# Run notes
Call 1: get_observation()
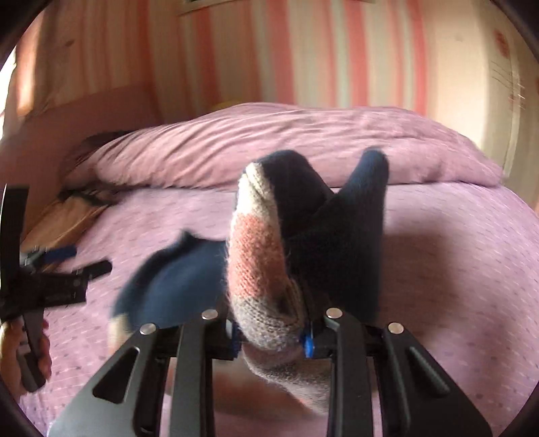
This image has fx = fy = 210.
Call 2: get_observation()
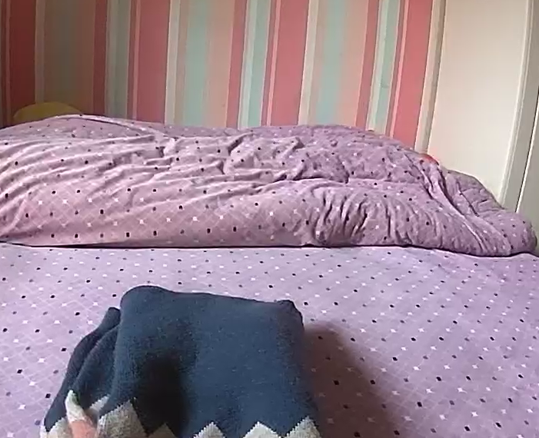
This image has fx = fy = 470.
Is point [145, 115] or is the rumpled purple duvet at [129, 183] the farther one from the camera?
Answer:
Point [145, 115]
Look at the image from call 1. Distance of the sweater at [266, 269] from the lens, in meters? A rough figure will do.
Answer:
0.08 m
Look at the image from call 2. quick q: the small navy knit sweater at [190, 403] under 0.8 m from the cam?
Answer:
Yes
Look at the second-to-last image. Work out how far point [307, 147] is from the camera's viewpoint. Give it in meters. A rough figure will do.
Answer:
0.54 m
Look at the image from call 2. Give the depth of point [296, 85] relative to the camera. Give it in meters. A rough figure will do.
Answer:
1.90 m
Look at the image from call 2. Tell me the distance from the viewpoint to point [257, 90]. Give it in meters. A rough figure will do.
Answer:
1.89 m
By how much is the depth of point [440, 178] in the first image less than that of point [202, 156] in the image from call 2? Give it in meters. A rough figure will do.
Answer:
0.60 m
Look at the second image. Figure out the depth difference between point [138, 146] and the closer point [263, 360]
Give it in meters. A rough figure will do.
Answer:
0.63 m
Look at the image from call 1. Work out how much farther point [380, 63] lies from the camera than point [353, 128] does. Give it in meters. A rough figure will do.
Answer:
0.38 m
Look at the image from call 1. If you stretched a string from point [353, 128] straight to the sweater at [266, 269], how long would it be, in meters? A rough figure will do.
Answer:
0.68 m
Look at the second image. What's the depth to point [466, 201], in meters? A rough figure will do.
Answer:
1.30 m
